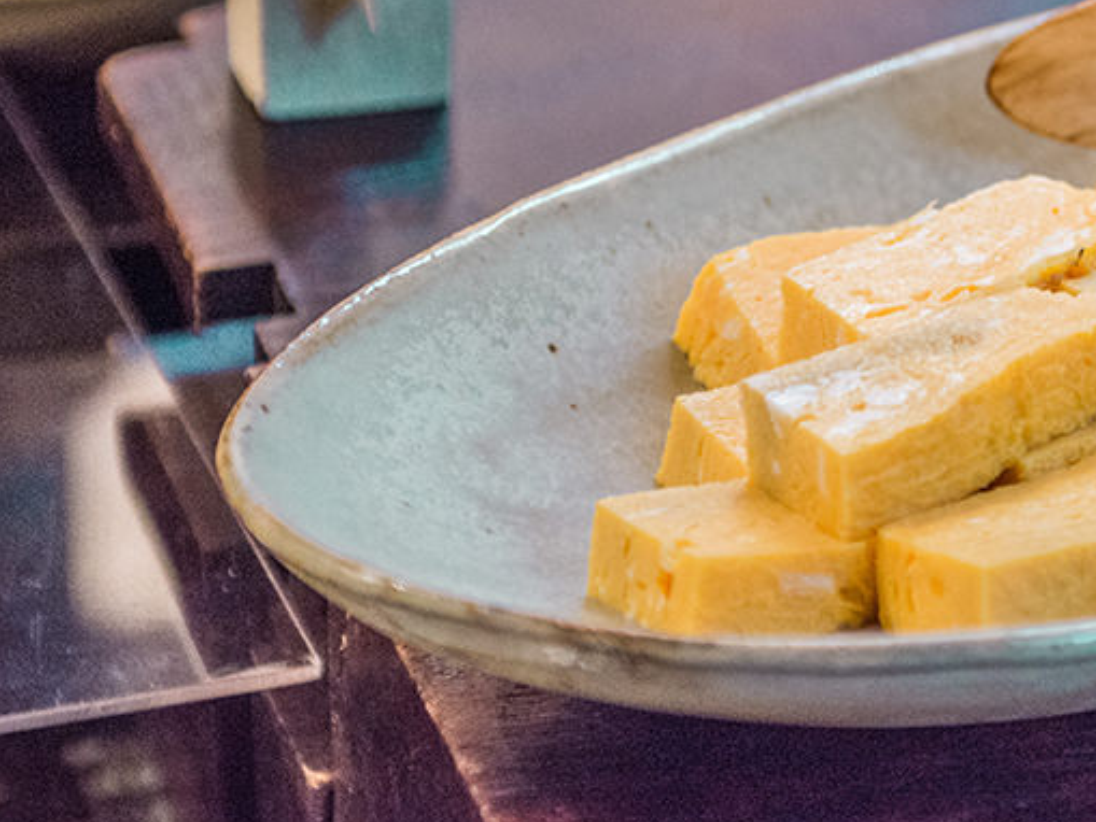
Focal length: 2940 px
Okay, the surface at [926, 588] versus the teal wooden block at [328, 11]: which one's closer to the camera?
surface at [926, 588]
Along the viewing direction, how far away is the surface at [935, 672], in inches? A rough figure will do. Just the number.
16
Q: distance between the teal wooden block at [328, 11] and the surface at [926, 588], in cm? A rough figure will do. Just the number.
20
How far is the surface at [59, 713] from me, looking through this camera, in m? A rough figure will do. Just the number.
0.45
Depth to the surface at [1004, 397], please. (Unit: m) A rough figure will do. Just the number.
0.44
